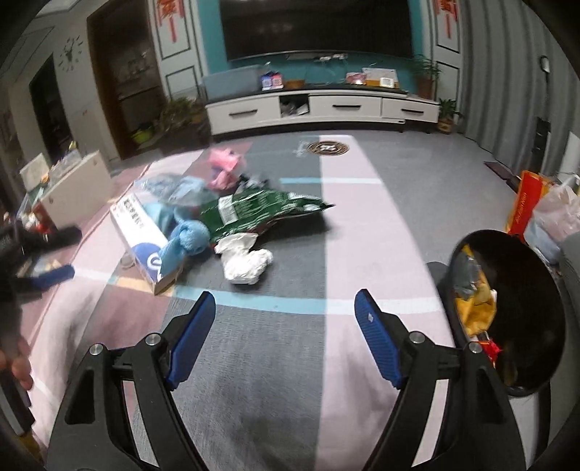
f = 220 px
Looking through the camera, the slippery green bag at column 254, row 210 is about 22.9 cm away.
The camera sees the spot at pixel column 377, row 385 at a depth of 12.8 cm.
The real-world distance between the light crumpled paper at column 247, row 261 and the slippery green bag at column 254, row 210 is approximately 6.0 cm.
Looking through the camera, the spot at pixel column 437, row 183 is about 105.1 cm away.
